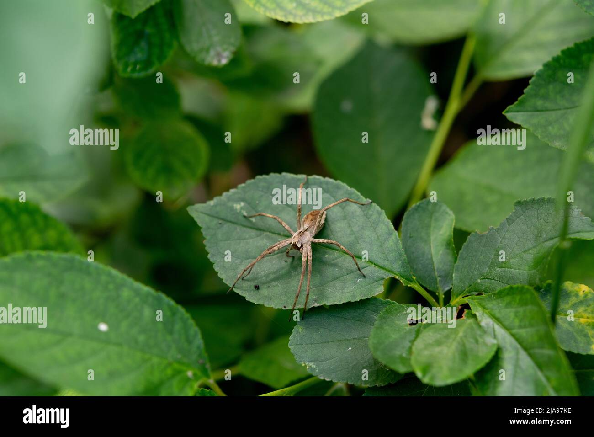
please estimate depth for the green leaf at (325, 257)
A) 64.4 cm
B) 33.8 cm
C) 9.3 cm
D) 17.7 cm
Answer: D
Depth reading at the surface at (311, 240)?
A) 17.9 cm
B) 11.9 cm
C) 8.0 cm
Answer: A
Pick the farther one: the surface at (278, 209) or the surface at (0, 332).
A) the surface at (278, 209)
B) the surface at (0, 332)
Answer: A
